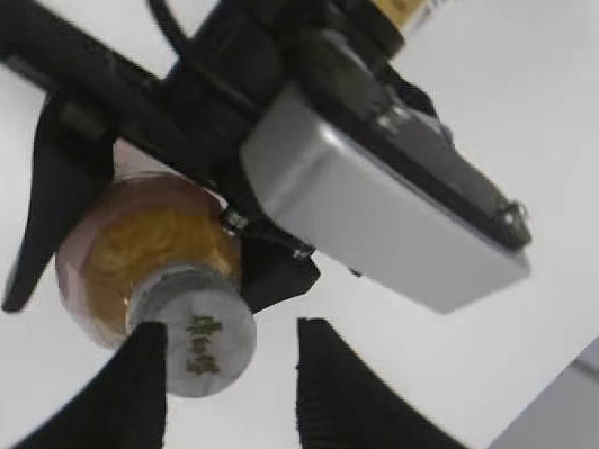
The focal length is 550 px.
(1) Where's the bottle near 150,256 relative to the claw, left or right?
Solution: Left
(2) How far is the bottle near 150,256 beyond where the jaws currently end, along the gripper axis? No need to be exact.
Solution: 0.05 m
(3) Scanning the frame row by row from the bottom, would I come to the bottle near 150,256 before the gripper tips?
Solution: No
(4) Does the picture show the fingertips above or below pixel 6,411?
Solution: Above
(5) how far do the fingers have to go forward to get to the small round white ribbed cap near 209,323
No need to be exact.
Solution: 0.02 m
